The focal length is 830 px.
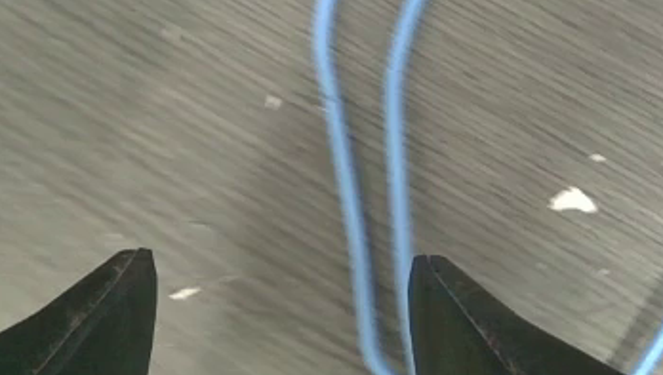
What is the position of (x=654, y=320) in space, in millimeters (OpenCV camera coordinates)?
(82, 34, 214)

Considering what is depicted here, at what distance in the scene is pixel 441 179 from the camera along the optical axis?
0.718 feet

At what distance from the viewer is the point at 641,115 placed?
21.4cm

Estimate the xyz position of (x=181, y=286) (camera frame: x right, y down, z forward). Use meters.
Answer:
(-0.041, 0.027, 0.226)

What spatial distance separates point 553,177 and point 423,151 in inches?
1.34

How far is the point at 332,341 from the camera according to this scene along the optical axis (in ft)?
0.73

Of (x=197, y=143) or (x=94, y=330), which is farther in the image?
(x=197, y=143)

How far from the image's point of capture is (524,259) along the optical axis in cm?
21.7

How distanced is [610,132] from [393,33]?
0.06 metres

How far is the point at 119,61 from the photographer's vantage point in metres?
0.23

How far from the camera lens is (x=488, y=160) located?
21.8cm

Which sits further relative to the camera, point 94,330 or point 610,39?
point 610,39

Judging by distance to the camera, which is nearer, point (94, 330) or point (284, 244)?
point (94, 330)

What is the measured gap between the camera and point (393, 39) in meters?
0.22

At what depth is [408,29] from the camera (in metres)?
0.22

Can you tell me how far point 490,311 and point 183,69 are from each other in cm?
13.7

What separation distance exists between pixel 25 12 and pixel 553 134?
0.490 ft

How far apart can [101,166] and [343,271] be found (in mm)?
73

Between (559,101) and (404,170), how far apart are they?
0.143 feet

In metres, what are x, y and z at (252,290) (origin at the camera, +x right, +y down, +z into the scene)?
(-0.022, 0.028, 0.224)

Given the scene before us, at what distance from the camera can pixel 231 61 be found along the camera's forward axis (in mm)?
224
